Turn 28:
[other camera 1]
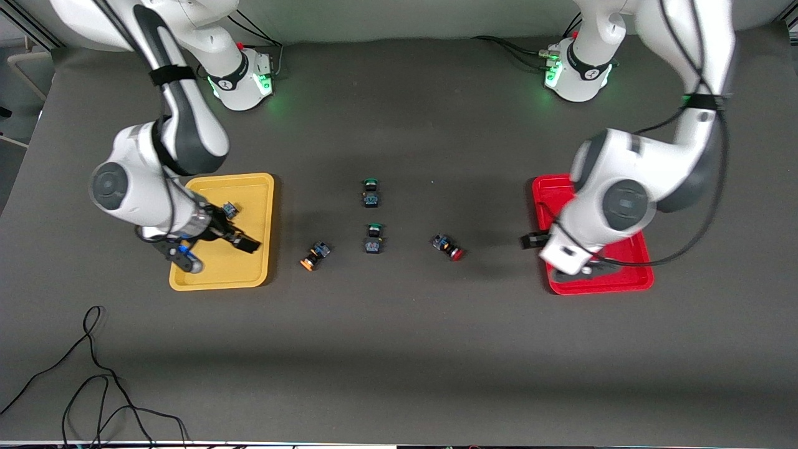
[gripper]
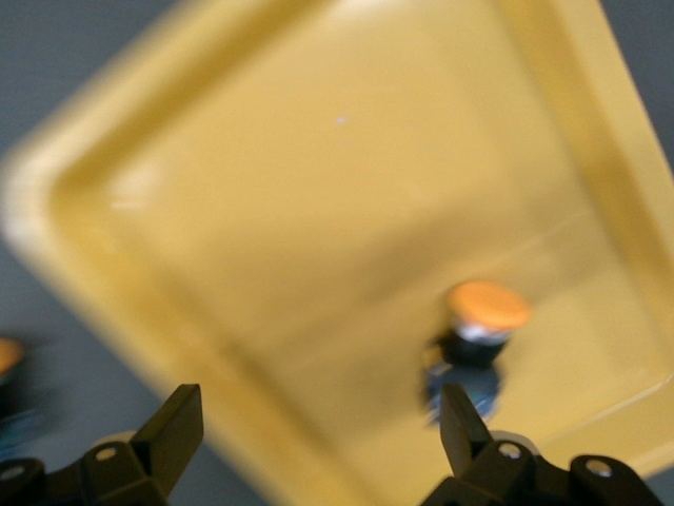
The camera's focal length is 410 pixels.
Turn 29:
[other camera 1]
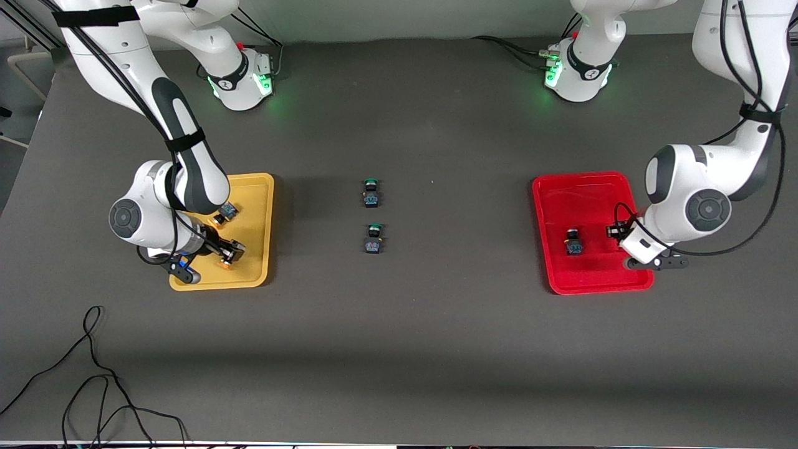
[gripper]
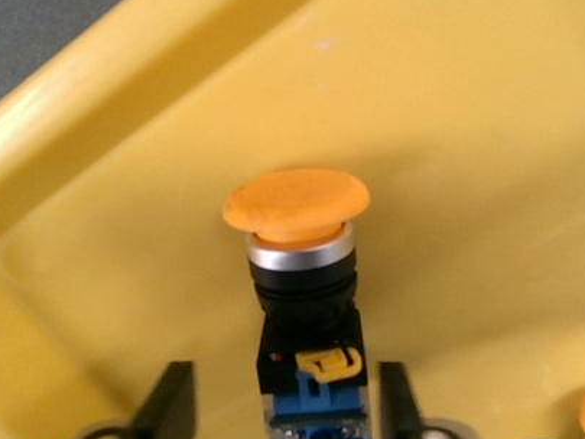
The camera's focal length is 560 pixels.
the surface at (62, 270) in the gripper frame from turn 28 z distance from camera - 7.7 in
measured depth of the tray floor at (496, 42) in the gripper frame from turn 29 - 6.0 in
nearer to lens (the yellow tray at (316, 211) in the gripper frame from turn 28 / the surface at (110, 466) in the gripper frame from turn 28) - the surface at (110, 466) in the gripper frame from turn 28
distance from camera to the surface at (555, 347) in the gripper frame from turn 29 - 7.2 in
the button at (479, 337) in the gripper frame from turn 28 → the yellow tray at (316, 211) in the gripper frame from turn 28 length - 4.1 in
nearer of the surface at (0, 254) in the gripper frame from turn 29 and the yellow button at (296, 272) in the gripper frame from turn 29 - the yellow button at (296, 272) in the gripper frame from turn 29
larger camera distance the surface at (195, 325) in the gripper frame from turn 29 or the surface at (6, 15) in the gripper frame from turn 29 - the surface at (195, 325) in the gripper frame from turn 29
